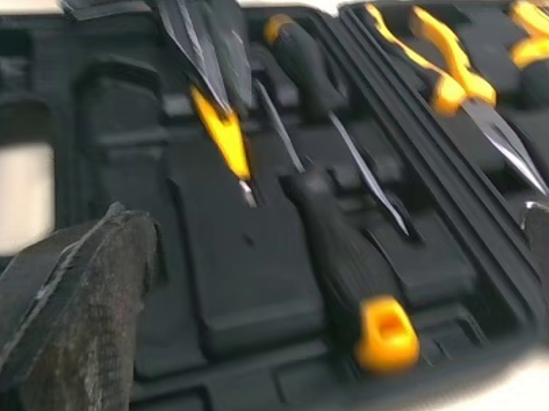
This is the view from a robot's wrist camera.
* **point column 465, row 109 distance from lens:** 26 cm
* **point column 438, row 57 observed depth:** 30 cm
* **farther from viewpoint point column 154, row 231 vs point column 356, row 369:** point column 356, row 369
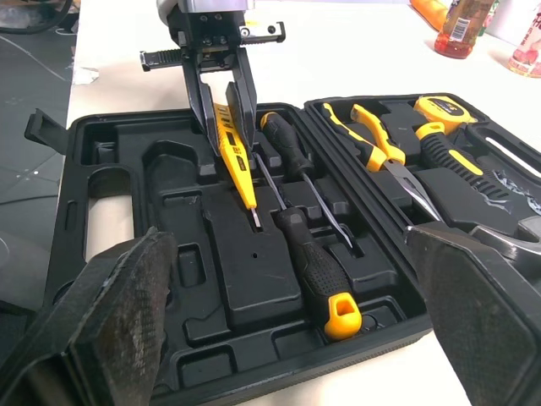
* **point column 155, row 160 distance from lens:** 26 cm
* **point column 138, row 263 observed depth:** 7 cm
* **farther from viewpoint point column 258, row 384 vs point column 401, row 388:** point column 401, row 388
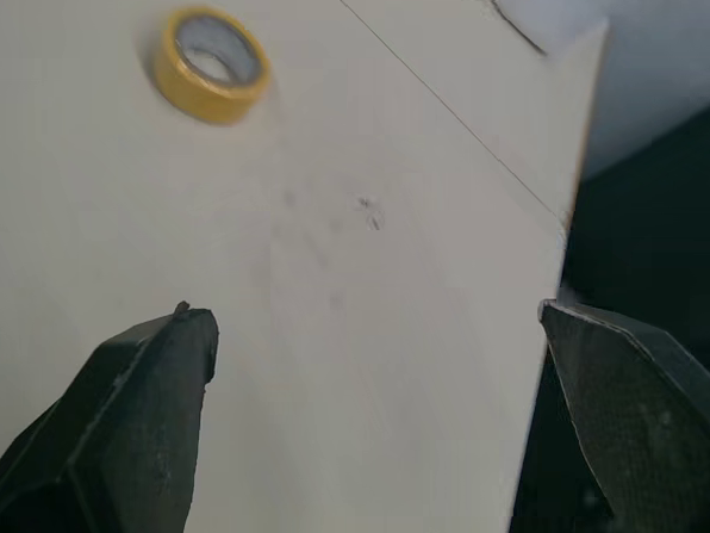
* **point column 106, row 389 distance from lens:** 6 cm
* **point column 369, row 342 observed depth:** 21 cm
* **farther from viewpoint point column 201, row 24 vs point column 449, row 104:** point column 449, row 104
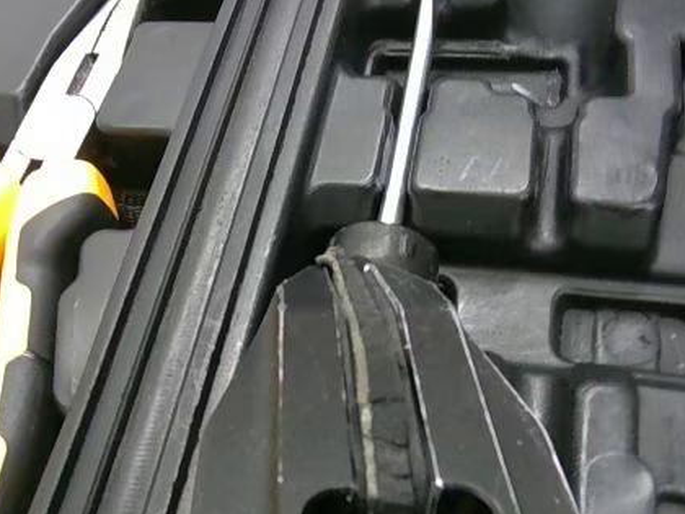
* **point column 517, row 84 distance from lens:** 14 cm
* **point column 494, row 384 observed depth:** 7 cm
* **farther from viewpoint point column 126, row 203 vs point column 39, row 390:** point column 126, row 203
